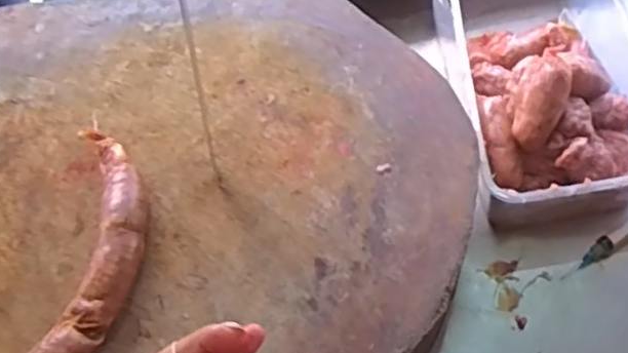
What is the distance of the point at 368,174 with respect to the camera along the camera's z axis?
491 mm

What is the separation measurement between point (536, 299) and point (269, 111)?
0.250 metres

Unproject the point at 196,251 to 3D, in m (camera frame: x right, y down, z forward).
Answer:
(-0.076, 0.051, 0.467)

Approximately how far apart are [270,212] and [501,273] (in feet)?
0.645

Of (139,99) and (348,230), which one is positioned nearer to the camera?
(348,230)

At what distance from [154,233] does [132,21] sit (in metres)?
0.187

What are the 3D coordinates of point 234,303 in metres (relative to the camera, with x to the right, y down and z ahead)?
(-0.049, 0.082, 0.445)

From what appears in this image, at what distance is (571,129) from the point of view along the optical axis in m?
0.511

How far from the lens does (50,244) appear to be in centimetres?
47.8

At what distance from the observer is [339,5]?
571 millimetres

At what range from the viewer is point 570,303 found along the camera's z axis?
524 mm

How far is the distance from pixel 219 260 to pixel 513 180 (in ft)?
0.731

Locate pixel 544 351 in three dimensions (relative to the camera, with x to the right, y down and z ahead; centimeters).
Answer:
(17.7, 13.4, 51.0)

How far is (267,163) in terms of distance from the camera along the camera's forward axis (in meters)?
0.501

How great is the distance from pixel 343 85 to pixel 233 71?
3.24 inches

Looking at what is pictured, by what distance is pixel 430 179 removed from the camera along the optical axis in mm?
488

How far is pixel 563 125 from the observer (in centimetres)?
51.2

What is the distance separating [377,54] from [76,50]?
225 millimetres

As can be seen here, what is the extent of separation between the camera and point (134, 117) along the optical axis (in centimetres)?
52.8
